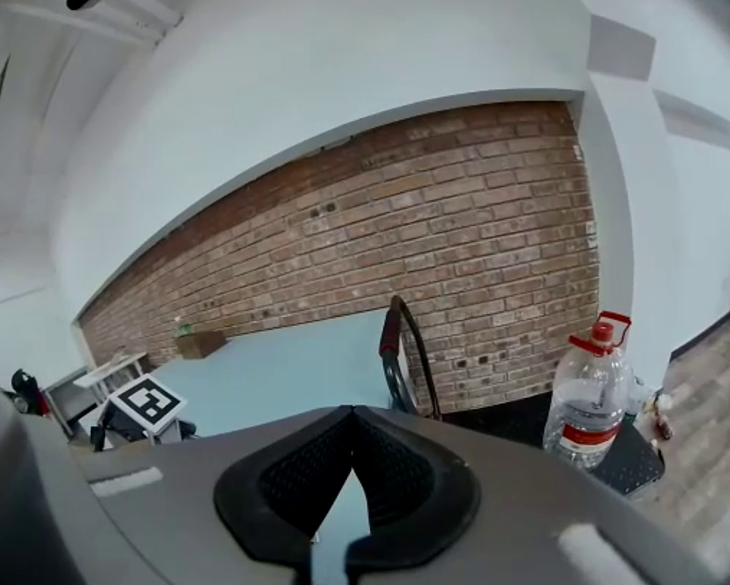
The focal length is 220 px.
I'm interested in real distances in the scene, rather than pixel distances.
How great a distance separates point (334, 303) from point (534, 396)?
106.1 cm

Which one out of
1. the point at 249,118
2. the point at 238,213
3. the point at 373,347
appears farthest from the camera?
the point at 238,213

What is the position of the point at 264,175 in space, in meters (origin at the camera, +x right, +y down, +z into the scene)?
(-0.423, -0.507, 0.815)

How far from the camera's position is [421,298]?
840 millimetres

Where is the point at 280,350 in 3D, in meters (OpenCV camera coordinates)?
(-0.295, 0.202, 0.706)

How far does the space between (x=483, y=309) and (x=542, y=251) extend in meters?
0.33

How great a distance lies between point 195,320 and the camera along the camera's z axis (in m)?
1.09

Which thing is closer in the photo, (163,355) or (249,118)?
(249,118)

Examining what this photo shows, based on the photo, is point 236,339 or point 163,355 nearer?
point 236,339

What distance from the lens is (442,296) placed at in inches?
32.40

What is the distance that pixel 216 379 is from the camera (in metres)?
0.58

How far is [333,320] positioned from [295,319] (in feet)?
0.65

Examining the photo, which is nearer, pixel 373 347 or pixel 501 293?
pixel 373 347

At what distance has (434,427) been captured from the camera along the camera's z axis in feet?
0.26

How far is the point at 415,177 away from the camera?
737 mm

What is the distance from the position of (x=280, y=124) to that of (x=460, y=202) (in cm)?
69.7

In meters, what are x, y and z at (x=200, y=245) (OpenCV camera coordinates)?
(-0.853, -0.255, 0.956)

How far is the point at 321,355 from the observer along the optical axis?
597 mm

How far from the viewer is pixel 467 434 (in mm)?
72

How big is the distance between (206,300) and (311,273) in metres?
0.68

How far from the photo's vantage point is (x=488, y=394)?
2.931 feet

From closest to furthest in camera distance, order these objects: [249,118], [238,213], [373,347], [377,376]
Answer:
[377,376], [373,347], [249,118], [238,213]

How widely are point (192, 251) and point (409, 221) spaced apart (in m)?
1.11
